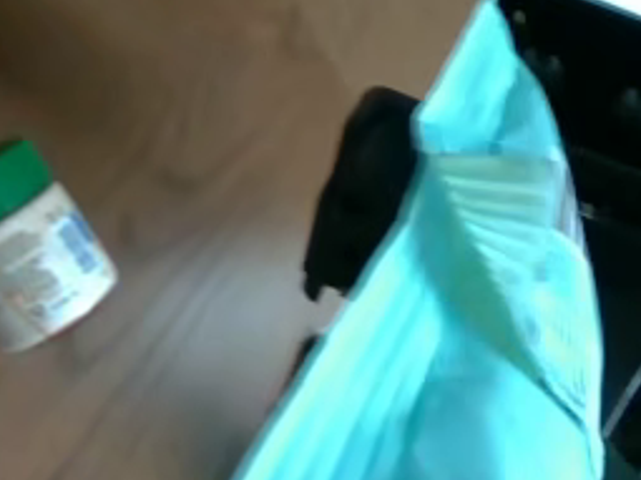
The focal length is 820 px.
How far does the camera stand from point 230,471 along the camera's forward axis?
0.563 metres

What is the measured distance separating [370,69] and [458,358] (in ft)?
2.909

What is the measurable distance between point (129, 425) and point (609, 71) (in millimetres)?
423

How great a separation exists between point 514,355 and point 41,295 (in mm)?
331

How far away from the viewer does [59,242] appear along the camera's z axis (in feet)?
1.273

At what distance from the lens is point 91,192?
52.4 cm

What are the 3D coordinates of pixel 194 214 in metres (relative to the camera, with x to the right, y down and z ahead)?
(-0.090, -0.019, 0.617)

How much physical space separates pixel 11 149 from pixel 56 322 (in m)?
0.081

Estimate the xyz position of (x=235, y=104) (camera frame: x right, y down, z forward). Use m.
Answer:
(-0.072, -0.118, 0.717)

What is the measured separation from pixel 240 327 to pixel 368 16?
443mm

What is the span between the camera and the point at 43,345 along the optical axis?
45.6cm

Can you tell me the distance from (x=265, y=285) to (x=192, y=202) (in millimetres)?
101

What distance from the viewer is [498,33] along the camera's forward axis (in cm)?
11.9

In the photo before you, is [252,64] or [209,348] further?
[252,64]

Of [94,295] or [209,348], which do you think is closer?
[94,295]

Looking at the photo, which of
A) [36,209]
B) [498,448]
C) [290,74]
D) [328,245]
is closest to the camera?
[498,448]

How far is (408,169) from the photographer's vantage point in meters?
0.172

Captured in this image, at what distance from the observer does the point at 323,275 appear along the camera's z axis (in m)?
0.209

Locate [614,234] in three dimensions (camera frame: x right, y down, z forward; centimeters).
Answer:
(6.2, -0.1, 16.6)

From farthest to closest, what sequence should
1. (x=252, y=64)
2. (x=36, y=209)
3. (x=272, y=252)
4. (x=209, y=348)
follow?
1. (x=252, y=64)
2. (x=272, y=252)
3. (x=209, y=348)
4. (x=36, y=209)

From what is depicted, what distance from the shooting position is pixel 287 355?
674 mm

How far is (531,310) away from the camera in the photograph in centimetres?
8.8

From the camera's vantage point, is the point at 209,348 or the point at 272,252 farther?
the point at 272,252
